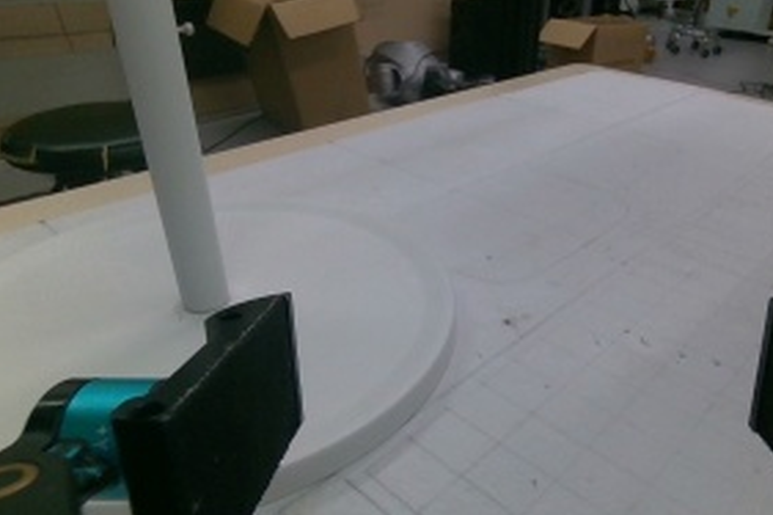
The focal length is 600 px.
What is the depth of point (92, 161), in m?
1.008
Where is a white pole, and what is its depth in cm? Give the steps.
Location: (149, 59)
Edge pixels: (145, 143), (196, 131)
Size in the image = sqrt((196 - 145)^2 + (143 - 131)^2) = 52 px
Physical size ≈ 1.7 cm
Distance = focal length * physical size / size in the image = 600 * 1.7 / 52 = 19.6 cm
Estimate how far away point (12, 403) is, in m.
0.197
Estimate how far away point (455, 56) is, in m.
3.028
